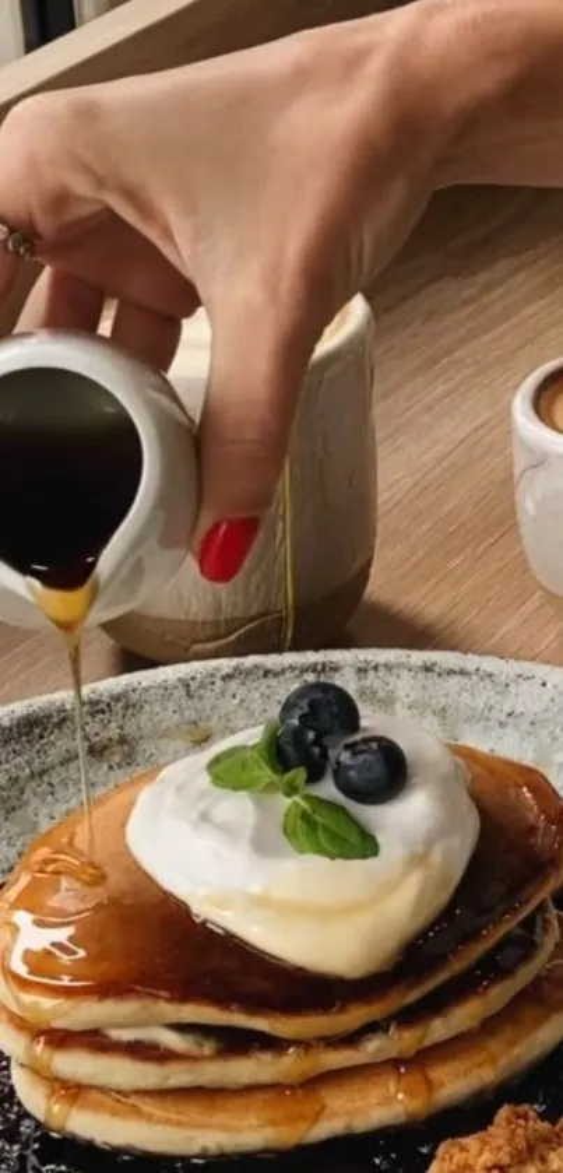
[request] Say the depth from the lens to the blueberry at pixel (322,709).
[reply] 57.4cm
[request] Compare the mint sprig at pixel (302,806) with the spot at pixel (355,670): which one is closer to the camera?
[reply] the mint sprig at pixel (302,806)
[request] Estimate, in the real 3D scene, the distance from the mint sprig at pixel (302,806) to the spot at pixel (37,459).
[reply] 8.7cm
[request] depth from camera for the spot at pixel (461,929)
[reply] 56.1cm
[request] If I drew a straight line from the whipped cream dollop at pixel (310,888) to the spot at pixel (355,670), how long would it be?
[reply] 13.4cm
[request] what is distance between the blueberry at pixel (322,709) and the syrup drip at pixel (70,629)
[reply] 5.4cm
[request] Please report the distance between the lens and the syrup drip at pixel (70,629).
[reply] 56.2cm
